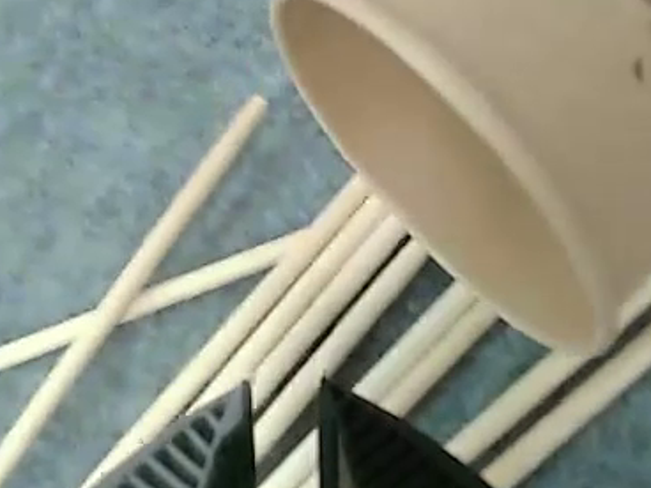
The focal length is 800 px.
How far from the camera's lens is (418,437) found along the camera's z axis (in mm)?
116

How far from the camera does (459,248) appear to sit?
151 mm

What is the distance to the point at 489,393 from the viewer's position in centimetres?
15.9

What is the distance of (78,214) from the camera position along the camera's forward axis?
211 millimetres

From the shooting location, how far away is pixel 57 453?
188mm

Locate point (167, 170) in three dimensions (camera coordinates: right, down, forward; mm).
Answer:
(-41, -19, 207)

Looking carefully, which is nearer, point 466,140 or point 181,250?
point 466,140

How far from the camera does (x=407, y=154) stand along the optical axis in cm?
15.5

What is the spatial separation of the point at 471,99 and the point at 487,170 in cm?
6.4

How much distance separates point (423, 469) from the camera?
0.353ft

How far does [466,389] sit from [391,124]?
55 millimetres

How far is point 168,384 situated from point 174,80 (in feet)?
0.272

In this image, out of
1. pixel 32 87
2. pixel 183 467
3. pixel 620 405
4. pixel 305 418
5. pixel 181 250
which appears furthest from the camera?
pixel 32 87

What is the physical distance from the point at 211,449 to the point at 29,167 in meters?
0.140

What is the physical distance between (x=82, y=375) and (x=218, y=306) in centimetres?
3.8

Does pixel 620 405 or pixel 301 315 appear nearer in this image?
pixel 620 405

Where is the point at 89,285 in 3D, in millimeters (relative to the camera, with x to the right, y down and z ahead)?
(-60, 11, 202)

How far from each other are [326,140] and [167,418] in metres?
0.075

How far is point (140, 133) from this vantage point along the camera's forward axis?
21.4 centimetres

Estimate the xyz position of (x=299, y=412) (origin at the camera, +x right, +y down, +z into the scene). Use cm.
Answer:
(-0.6, 3.6, 17.0)

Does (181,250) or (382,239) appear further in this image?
(181,250)

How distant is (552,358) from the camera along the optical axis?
15.4 centimetres

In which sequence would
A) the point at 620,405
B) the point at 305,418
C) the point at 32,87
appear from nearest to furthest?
the point at 620,405, the point at 305,418, the point at 32,87
